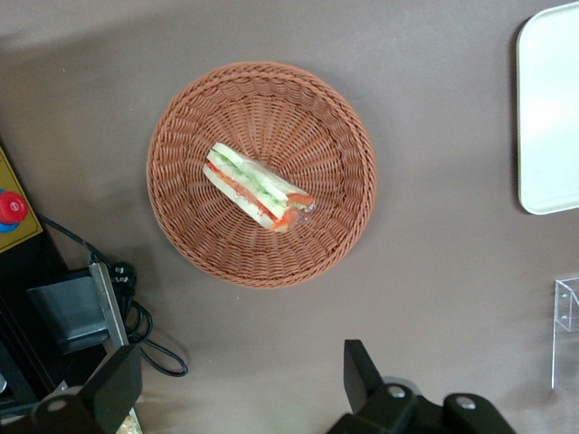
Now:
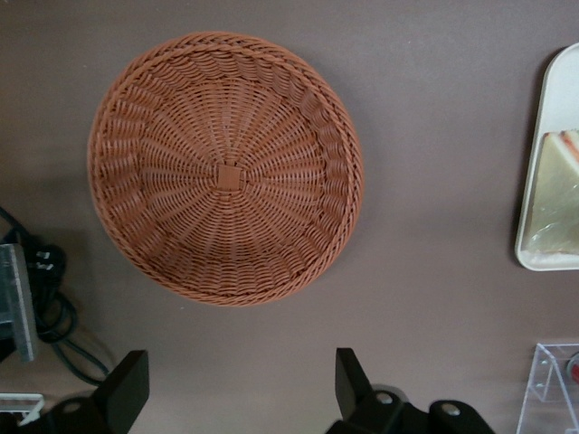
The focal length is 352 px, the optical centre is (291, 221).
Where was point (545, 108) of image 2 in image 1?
[523, 71]
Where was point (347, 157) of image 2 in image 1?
[358, 145]
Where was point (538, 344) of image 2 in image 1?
[557, 281]
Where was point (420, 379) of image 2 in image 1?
[454, 328]
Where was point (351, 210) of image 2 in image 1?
[369, 188]
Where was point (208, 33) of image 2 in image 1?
[229, 65]
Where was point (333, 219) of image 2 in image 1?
[355, 199]
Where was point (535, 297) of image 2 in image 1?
[545, 238]
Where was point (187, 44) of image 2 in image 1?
[214, 77]
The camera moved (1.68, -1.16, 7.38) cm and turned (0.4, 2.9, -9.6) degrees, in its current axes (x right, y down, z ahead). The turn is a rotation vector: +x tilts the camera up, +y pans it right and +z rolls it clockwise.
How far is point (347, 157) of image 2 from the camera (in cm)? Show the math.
Same point in image 1: (358, 145)
Lens distortion: small
With the camera's turn undone = (358, 145) rotated by (-0.4, -2.9, 9.6) degrees = (351, 159)
Shift in x = 351 - 347 = 4 px, too small to triangulate
Estimated depth ~ 35.8 cm
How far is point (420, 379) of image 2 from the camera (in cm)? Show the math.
Same point in image 1: (454, 328)
Lens distortion: small
With the camera's turn undone = (454, 328) rotated by (-0.4, -2.9, 9.6) degrees = (414, 352)
Shift in y = 352 - 379 = -27 px
Pixels from centre = 352 - 221 = 131 px
Depth = (focal length * move down - pixels from centre * move ahead) / shift = (352 * (-1.16) - 131 * 7.38) / (-27) = (-408.32 - 966.78) / (-27) = -1375.1 / (-27) = 50.9 cm
